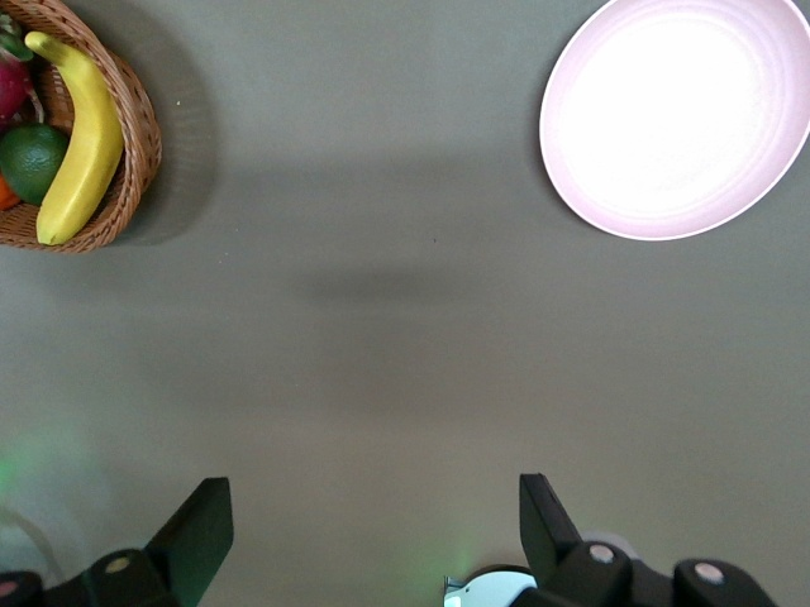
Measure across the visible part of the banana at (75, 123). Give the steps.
Physical size ≈ 16.2 cm
Endpoints: (71, 47), (82, 226)
Apparent size = √((82 − 71)² + (226 − 47)²) = 179 px
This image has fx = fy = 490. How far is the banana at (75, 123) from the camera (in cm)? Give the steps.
Distance = focal length × physical size / apparent size = 490 × 16.2 / 179 = 44.3 cm
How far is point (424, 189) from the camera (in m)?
0.463
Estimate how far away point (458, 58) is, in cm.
41.5
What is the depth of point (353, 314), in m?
0.530
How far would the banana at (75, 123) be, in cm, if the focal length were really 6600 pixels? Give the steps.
Distance = focal length × physical size / apparent size = 6600 × 16.2 / 179 = 597.3 cm
